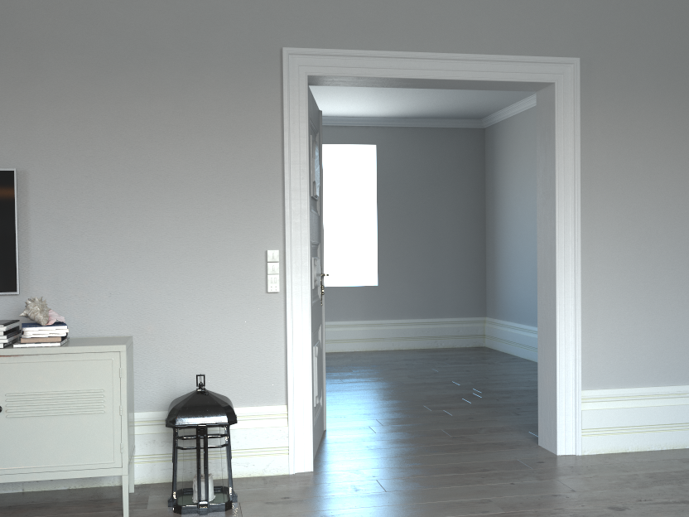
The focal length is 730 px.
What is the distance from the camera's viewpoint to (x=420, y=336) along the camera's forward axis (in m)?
8.80

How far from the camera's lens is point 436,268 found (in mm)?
8883

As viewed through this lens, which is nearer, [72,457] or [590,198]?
[72,457]

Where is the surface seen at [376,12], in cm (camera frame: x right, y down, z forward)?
(17, -130, 392)

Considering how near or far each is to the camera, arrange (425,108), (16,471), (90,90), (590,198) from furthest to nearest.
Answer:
1. (425,108)
2. (590,198)
3. (90,90)
4. (16,471)

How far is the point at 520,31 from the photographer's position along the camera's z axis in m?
4.08

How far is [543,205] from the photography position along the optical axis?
4.25m

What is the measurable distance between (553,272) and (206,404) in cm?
208

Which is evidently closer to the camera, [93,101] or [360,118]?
[93,101]

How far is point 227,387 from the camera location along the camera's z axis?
3.76 meters

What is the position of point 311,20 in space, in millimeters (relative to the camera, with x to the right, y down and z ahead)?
(-171, -1237, 3845)

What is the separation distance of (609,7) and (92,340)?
10.8ft

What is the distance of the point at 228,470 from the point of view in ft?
10.9

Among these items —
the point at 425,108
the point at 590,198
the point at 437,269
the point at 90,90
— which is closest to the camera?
the point at 90,90

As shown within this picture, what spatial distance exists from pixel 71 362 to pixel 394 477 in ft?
5.54

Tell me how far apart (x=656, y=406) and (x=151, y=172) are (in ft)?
10.1

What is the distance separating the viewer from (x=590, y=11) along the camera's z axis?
4.17 m

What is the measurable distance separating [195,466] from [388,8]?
99.0 inches

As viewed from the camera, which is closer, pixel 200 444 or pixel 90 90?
pixel 200 444

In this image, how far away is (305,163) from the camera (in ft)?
12.5

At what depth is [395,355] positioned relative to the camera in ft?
27.0

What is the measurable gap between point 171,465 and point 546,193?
2.53 metres

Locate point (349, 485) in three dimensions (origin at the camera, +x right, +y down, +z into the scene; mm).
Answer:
(26, 1116, 3584)
